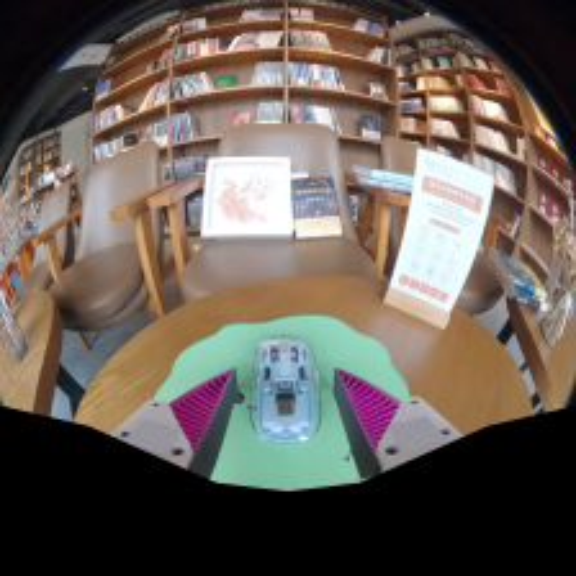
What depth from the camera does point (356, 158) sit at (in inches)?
68.37

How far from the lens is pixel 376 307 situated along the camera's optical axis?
299 millimetres

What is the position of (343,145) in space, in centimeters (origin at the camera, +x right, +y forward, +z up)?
(48.4, 165.6, 124.9)

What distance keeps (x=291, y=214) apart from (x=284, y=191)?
8.5 centimetres

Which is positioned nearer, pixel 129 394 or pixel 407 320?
pixel 129 394

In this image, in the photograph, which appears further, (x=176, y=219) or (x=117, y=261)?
(x=117, y=261)

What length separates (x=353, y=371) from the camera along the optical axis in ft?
0.71

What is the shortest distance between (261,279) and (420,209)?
0.37 metres

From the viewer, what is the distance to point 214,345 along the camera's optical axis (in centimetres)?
24.1

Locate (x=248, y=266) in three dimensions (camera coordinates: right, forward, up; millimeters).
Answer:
(-102, 563, 53)

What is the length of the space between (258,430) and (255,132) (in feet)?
2.96

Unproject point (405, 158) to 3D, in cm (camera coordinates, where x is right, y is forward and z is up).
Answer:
(49.7, 74.5, 54.9)

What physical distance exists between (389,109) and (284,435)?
2.15 metres

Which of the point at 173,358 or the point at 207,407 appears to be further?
the point at 173,358

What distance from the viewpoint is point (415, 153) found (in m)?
0.75

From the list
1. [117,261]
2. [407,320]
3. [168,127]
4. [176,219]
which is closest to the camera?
[407,320]

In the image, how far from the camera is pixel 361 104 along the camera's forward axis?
1.38 m

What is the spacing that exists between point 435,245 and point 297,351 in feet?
0.69

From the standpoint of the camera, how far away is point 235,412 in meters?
0.18

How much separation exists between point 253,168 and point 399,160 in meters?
0.60

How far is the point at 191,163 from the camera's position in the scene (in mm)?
1383

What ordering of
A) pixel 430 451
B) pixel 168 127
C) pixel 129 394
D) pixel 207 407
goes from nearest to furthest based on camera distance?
1. pixel 430 451
2. pixel 207 407
3. pixel 129 394
4. pixel 168 127

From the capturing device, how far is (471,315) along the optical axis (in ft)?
1.72
